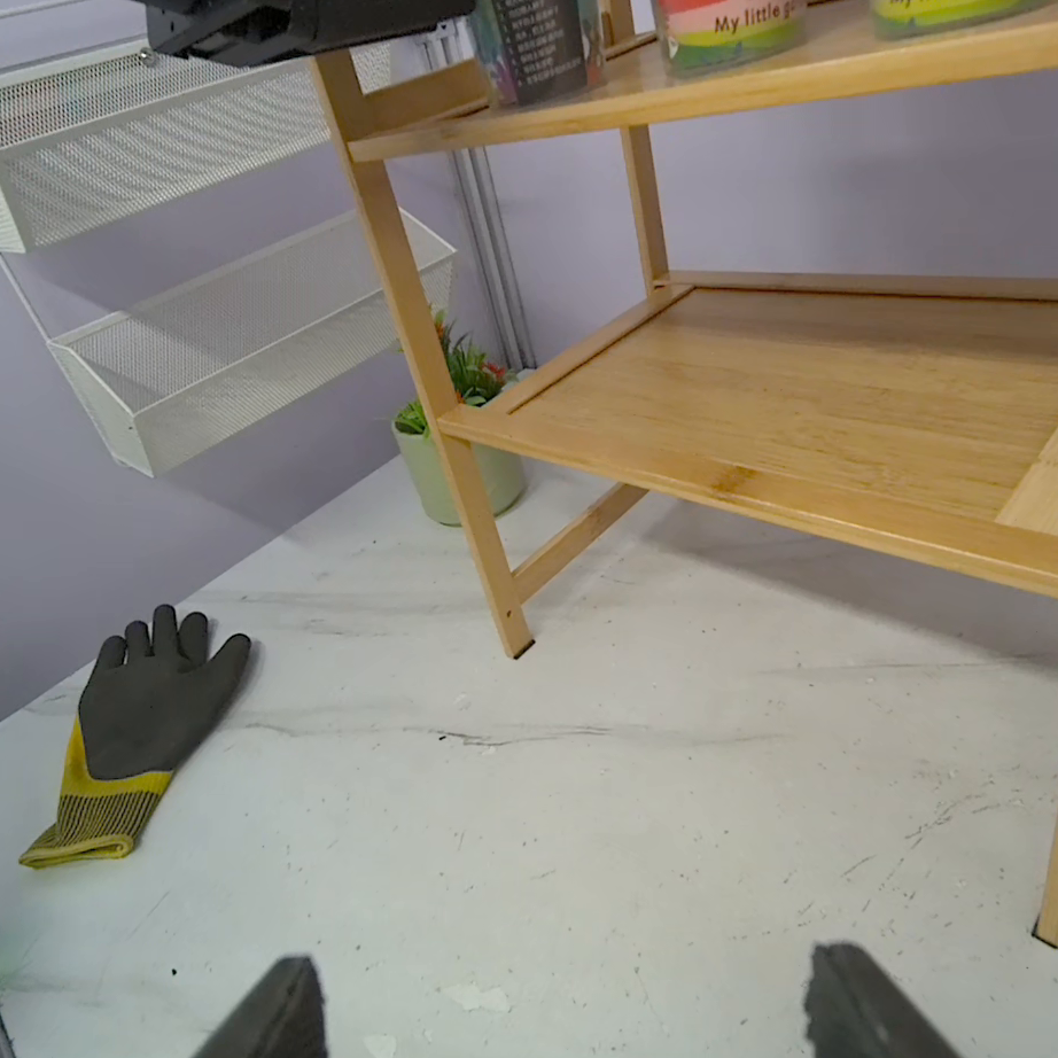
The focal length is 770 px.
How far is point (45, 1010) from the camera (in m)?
0.415
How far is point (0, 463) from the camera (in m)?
0.647
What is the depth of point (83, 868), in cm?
48.8
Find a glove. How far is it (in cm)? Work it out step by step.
Location: (156, 693)
Endpoints: (73, 860), (197, 612)
Apparent size = sqrt((197 - 73)**2 + (860 - 612)**2) = 277 px
Real size ~ 21.3 cm
Distance from the camera = focal length * real size / apparent size = 770 * 21.3 / 277 = 59.2 cm
